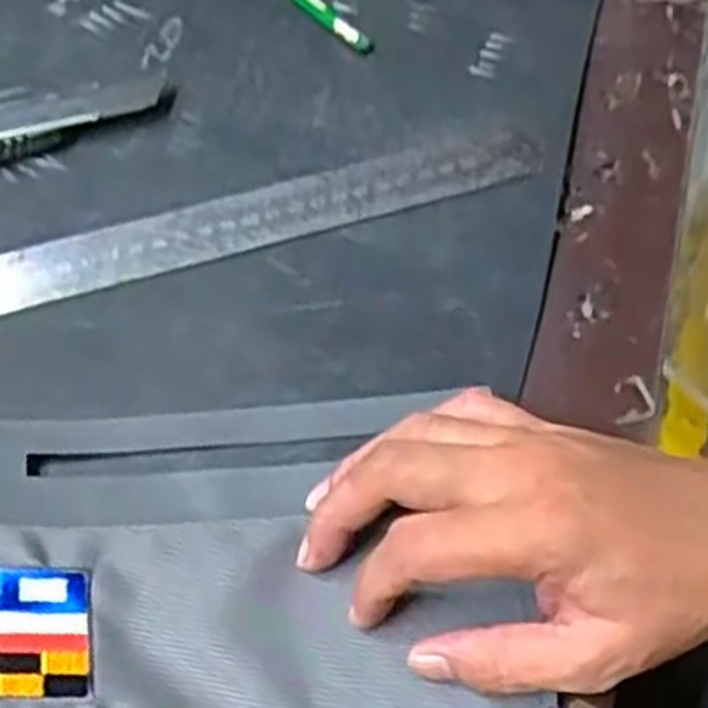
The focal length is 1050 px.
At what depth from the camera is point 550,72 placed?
0.510 m

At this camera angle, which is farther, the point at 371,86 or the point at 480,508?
the point at 371,86

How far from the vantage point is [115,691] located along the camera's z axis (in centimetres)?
34.3

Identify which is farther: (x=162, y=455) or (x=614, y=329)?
(x=614, y=329)

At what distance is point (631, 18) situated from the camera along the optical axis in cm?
53.7

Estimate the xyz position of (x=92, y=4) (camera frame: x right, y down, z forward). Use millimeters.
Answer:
(-123, -163, 528)

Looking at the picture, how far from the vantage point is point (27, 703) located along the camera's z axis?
32.9 centimetres

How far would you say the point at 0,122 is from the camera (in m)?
0.473

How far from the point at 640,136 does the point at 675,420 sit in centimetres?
87.5

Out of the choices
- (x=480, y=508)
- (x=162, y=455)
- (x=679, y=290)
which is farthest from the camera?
(x=679, y=290)

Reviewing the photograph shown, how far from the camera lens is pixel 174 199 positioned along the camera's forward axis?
1.525 feet

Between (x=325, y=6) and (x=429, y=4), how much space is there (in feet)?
0.174

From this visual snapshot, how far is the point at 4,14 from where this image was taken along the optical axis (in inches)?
20.64

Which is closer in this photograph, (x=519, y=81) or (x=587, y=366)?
(x=587, y=366)

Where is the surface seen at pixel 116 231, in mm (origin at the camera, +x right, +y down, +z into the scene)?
(-99, -50, 455)

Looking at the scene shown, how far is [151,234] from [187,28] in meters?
0.119

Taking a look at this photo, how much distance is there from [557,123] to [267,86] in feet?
0.436

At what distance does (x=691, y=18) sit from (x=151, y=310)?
308mm

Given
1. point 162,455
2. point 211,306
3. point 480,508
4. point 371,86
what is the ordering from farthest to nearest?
point 371,86 > point 211,306 > point 162,455 > point 480,508

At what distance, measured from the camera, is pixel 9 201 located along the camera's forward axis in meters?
0.463

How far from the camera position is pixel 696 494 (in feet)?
1.128

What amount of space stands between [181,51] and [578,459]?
0.938 feet

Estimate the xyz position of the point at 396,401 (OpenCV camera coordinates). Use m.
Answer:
(0.017, 0.020, 0.418)
